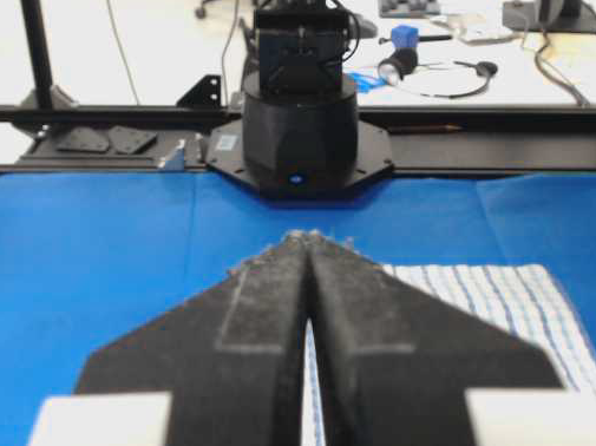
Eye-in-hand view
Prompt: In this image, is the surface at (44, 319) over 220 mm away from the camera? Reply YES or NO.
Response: YES

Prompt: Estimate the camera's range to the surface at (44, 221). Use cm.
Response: 61.9

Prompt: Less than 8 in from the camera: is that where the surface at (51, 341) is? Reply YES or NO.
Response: NO

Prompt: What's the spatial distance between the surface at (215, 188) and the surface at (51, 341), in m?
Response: 0.222

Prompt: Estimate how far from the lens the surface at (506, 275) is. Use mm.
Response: 550

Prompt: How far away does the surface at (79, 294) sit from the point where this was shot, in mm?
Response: 538

